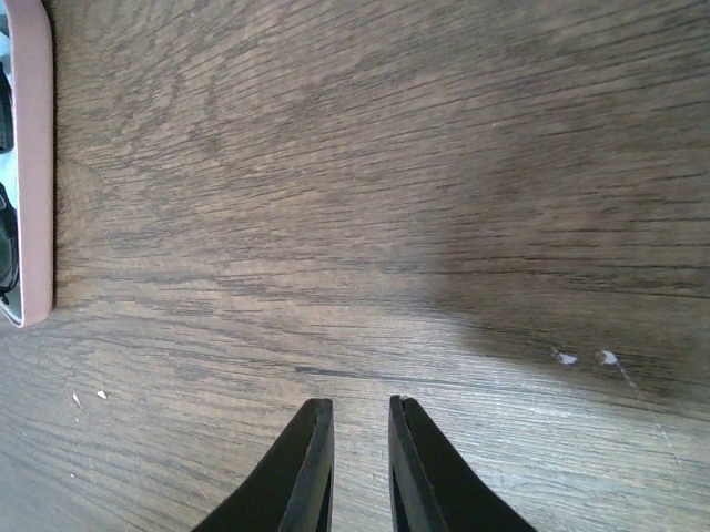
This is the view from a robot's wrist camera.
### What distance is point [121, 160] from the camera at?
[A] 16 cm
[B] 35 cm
[A]

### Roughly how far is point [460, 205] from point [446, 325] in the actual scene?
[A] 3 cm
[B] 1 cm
[A]

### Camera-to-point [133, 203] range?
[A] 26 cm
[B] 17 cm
[B]

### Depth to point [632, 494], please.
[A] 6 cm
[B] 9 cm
[B]

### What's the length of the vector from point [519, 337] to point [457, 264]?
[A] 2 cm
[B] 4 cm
[A]

